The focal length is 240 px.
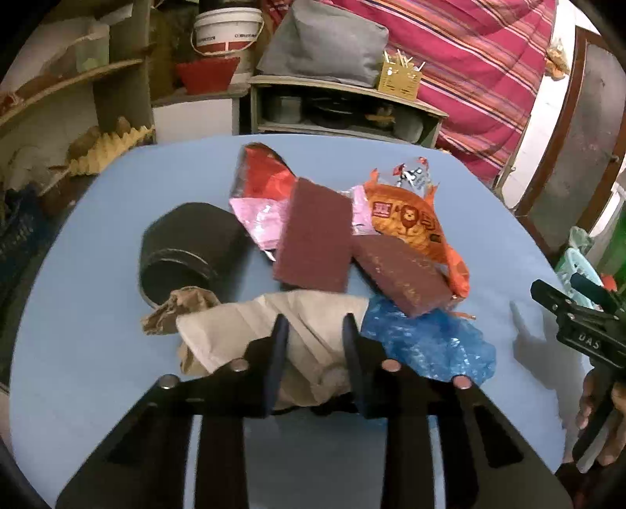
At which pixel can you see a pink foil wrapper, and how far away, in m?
[258, 215], 0.180 m

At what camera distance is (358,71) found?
69.6 cm

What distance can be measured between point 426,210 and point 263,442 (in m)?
0.205

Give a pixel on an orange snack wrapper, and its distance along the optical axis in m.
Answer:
(407, 219), 0.199 m

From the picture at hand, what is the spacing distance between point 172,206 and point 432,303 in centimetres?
26.5

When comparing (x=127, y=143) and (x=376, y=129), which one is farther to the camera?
(x=376, y=129)

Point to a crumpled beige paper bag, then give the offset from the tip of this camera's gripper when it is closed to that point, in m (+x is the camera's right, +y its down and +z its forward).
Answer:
(243, 325), offset (-0.037, 0.001, -0.012)

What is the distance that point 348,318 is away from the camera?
0.376 feet

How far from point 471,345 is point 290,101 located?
0.969m

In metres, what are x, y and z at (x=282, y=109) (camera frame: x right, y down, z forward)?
(-0.125, -0.582, 0.821)

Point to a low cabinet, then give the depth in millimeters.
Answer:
(344, 106), 830 millimeters

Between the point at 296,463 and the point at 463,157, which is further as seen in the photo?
the point at 463,157

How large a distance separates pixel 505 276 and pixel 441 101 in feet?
4.185

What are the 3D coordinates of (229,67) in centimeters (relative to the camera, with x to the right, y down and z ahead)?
(-28.7, -64.5, 59.3)

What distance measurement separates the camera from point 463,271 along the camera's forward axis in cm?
17.0

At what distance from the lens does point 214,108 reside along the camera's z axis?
627 mm

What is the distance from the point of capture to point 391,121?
89.0cm

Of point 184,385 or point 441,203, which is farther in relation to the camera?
point 441,203

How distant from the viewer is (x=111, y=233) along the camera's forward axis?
19.5cm

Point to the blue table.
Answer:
[101, 352]

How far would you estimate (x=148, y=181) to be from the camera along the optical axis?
0.262m

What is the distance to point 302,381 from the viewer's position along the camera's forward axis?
108mm

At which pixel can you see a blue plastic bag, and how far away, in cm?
[430,341], 11.8 cm
